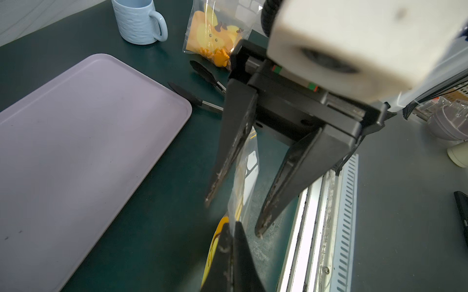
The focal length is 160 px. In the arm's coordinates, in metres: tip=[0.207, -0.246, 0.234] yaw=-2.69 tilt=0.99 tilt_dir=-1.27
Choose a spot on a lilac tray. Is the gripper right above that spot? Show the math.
Lilac tray: pixel (86, 134)
Where the gripper would land: (204, 236)
Offset right in the image: about -0.235 m
Offset up in the image: about 0.160 m
Image right, in the arm's axes = (cos(yaw), sin(yaw)) = (cos(-2.69), sin(-2.69)) = (-0.900, -0.436)
Image up, in the arm's axes = (-sin(yaw), cos(yaw)) = (0.436, -0.900)
Move = offset right * image right + offset up * image up = -0.235 * (-0.900, -0.436) + 0.160 * (0.436, -0.900) = (0.281, -0.042) m
Goal = tip + move = (0.207, -0.246) + (0.281, -0.042) = (0.488, -0.288) m
Distance to move = sqrt(0.281^2 + (-0.042)^2) = 0.284 m
Lined up (within 0.02 m)? 0.284 >= 0.02, so no
